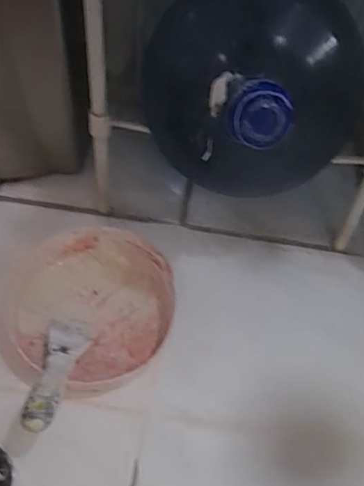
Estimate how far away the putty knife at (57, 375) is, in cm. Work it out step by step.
Edge pixels: (73, 325), (38, 432)
True span parallel to the image plane ≈ 12.4 cm
Span in pixels = √((73 − 38)² + (432 − 325)²) = 113 px
Focal length ≈ 490 px
Depth = focal length × true span / span in pixels = 490 × 12.4 / 113 = 53.8 cm
